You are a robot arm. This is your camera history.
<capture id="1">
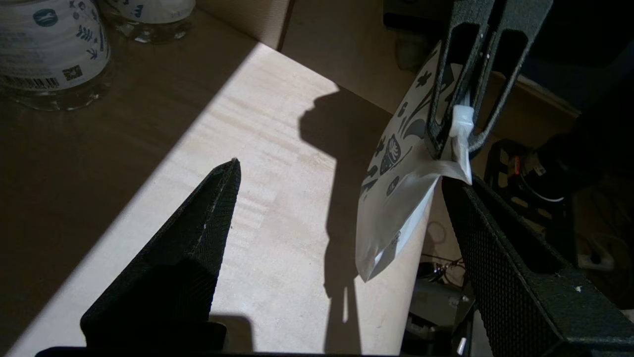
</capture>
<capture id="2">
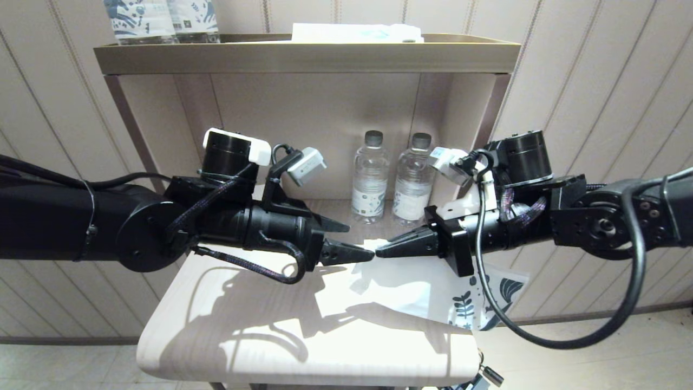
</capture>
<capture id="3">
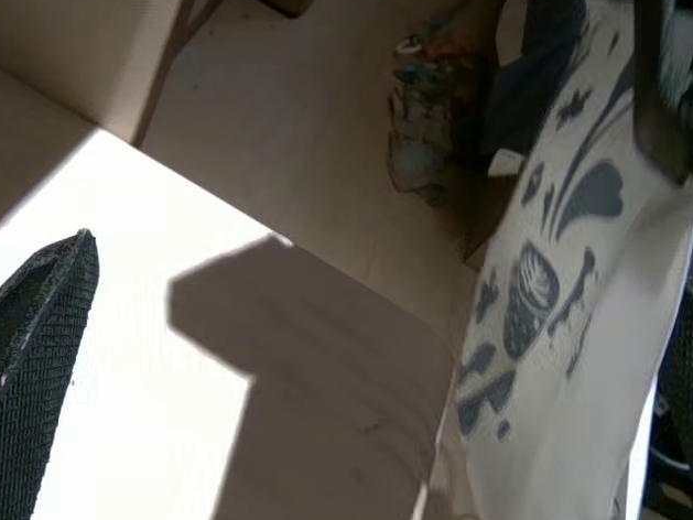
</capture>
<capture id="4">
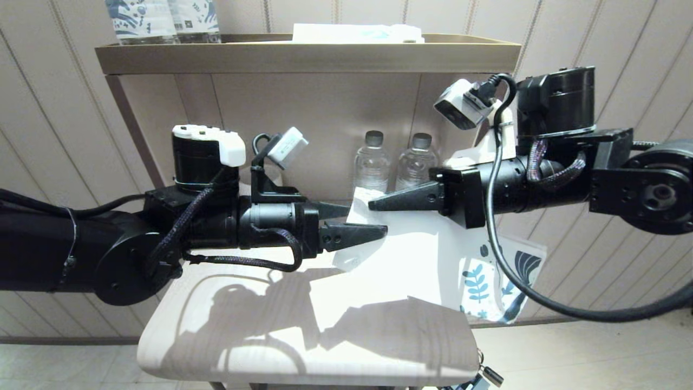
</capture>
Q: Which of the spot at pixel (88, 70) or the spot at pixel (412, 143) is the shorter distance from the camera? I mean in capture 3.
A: Looks like the spot at pixel (88, 70).
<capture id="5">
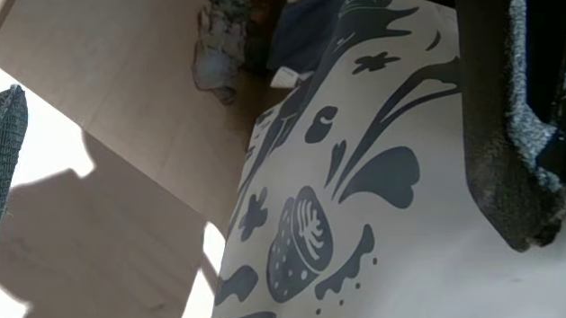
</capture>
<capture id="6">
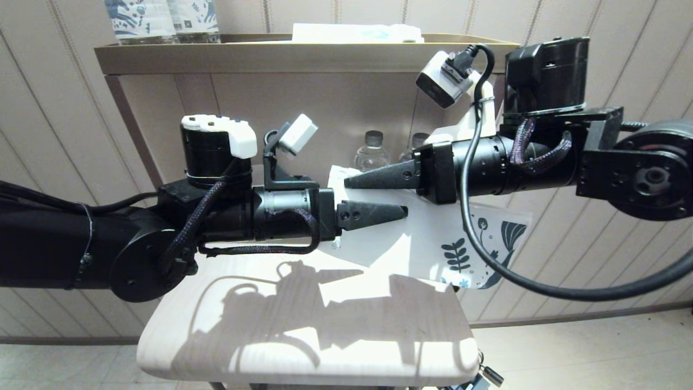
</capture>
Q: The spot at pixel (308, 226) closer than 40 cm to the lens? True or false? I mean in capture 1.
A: True
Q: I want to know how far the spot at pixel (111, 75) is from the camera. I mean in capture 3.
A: I'd say 29.9 cm.
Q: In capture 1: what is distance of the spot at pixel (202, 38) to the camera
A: The depth is 26.5 cm.
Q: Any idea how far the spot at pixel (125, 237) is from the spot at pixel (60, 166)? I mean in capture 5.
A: It comes to 5.0 cm.
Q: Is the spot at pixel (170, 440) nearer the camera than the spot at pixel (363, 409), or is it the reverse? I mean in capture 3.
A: The spot at pixel (170, 440), by the look of it.
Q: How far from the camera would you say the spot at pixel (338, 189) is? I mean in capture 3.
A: Roughly 152.9 cm.
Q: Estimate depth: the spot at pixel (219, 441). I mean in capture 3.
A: 25.2 cm from the camera.
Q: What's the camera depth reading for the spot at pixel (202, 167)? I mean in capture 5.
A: I'd say 145.8 cm.
